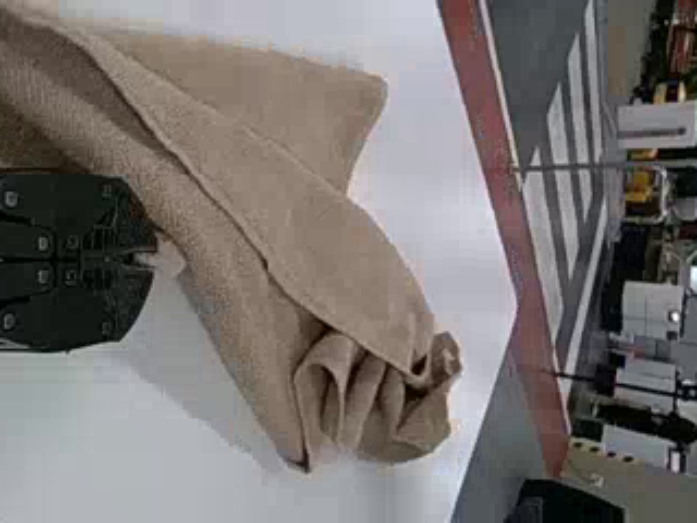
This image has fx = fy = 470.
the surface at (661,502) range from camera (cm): 522
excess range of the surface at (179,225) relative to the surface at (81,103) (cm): 5
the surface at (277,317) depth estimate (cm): 34
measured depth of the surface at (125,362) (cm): 26
